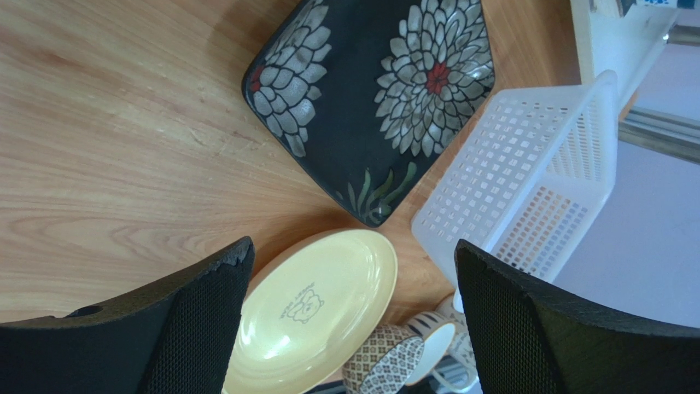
How much distance separates the camera from the surface at (356, 143)? Answer in a sentence.
The depth is 11 in.
closest to cam between the surface at (605, 104) and the surface at (200, 293)? Answer in a sentence.
The surface at (200, 293) is closer.
what depth is the surface at (81, 98) at
Tell me briefly.
7 in or so.
Measure the surface at (81, 98) to the surface at (484, 233), straight line. Tell me briefly.
Around 12 in.
closest to cam between the surface at (99, 363) and the surface at (484, 233)? Tell me briefly.
Should be the surface at (99, 363).
Could you estimate how far the surface at (660, 29) is from the camera? Answer in a sentence.
It's 19 in away.
How far are the surface at (99, 363) and the surface at (605, 104) from each other? Tell me briefly.
roughly 17 in
Report the point-to-point distance between the surface at (660, 29) and the surface at (200, 293). Answer in a sentence.
It's about 26 in.
